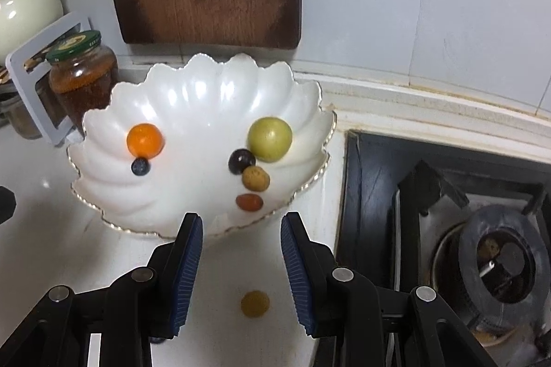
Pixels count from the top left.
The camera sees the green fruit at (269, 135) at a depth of 289 mm.
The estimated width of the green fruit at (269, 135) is 46 mm.
